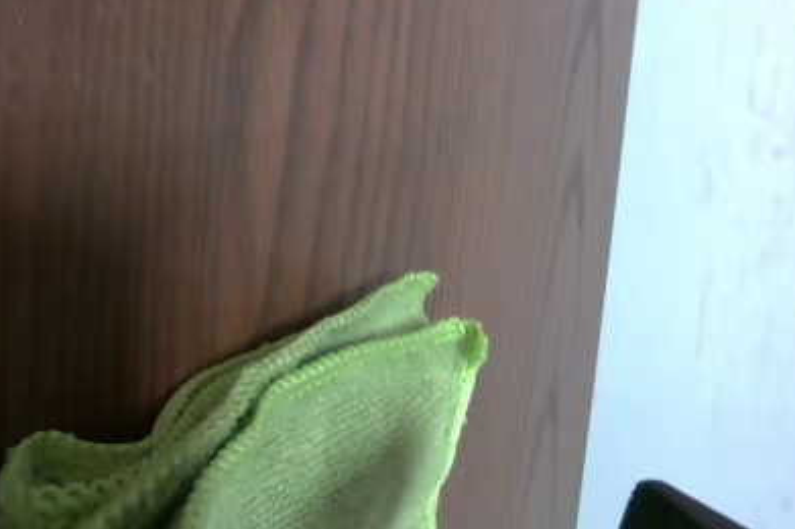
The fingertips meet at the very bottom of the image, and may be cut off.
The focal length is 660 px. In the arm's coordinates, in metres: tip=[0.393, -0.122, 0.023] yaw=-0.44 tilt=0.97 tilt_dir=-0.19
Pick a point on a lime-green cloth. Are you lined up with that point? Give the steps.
Lime-green cloth: at (330, 456)
Where the gripper would land if lowered vertically: (189, 463)
Gap right in the image: about 0.039 m
Gap up in the image: about -0.016 m
Image right, in the arm's axes = (cos(yaw), sin(yaw)) = (cos(-0.44), sin(-0.44)) = (0.905, -0.426)
Image up, in the arm's axes = (-sin(yaw), cos(yaw)) = (0.426, 0.905)
Move = gap right * image right + gap up * image up = 0.039 * (0.905, -0.426) + (-0.016) * (0.426, 0.905) = (0.028, -0.031) m
Target = tip + move = (0.393, -0.122) + (0.028, -0.031) = (0.421, -0.153) m
Length of the move = sqrt(0.028^2 + (-0.031)^2) = 0.042 m
Lined up (within 0.02 m)? 0.042 >= 0.02, so no
